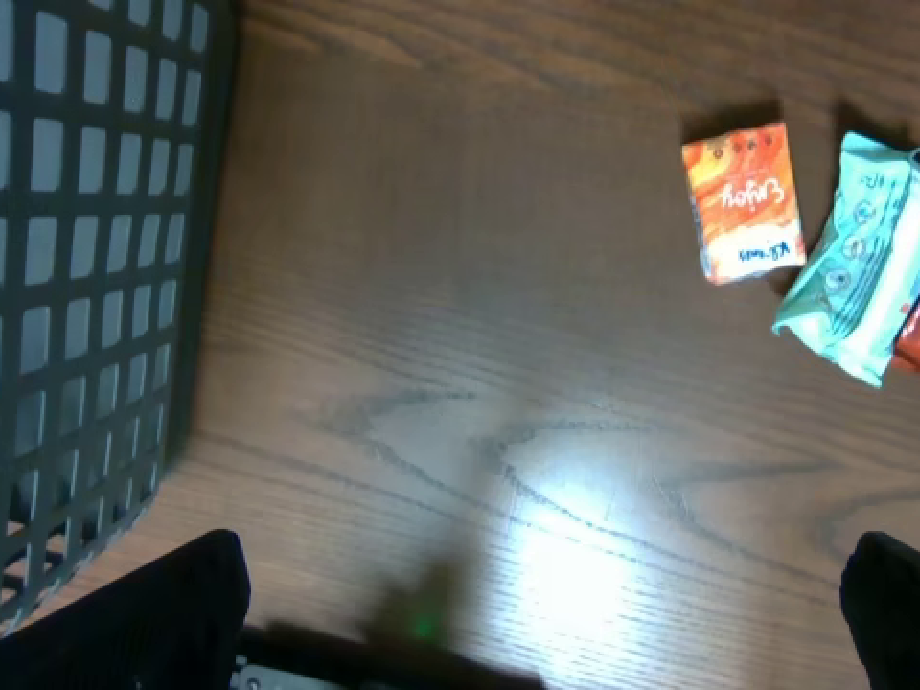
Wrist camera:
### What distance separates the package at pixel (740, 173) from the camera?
Approximately 0.314m.

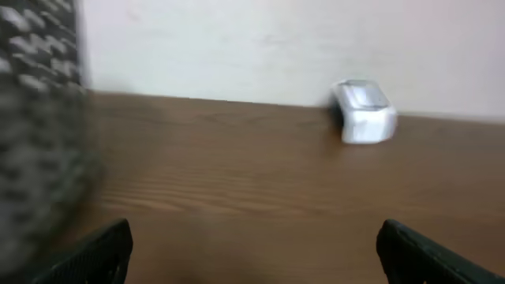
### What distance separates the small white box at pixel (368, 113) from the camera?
Approximately 0.476m.

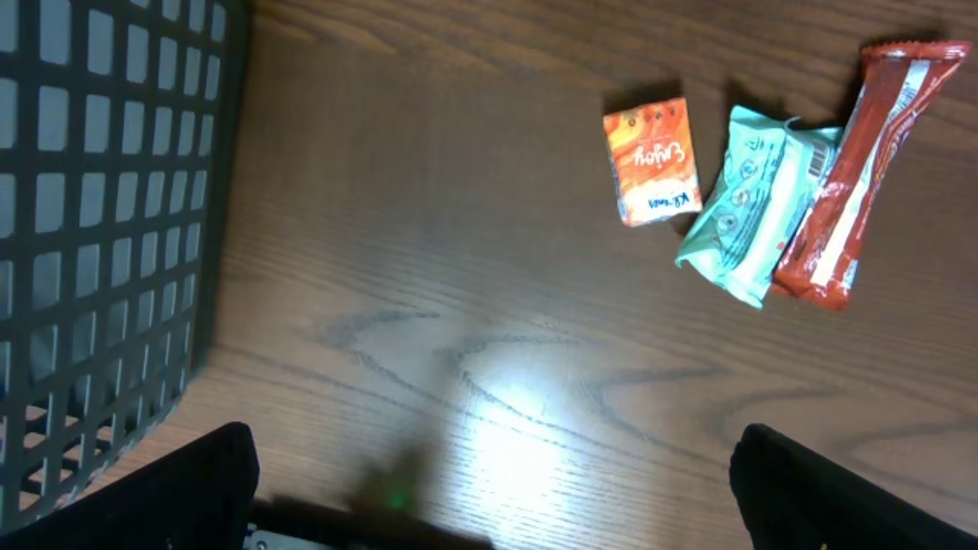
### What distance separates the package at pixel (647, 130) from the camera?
Approximately 0.315m.

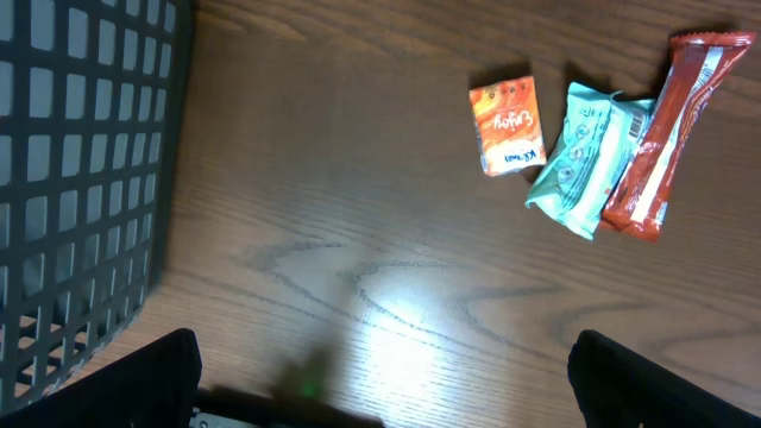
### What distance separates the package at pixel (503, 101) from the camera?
Approximately 0.313m.

